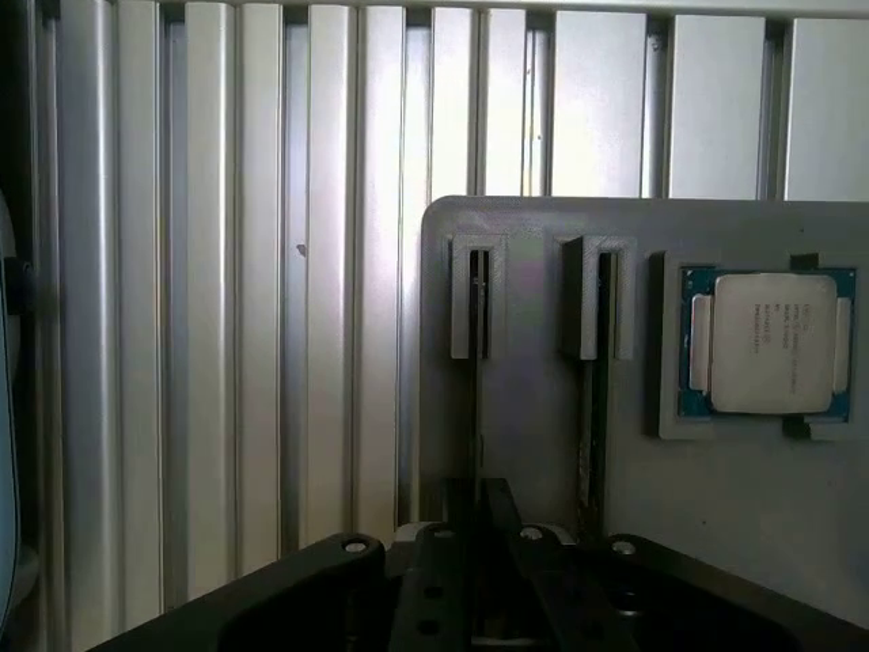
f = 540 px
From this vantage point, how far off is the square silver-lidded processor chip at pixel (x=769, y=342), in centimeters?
16
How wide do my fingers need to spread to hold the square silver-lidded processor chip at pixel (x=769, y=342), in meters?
0.04
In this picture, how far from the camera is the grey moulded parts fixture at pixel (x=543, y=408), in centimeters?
17
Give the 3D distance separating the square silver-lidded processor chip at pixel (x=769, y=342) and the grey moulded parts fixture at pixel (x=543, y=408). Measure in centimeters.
7
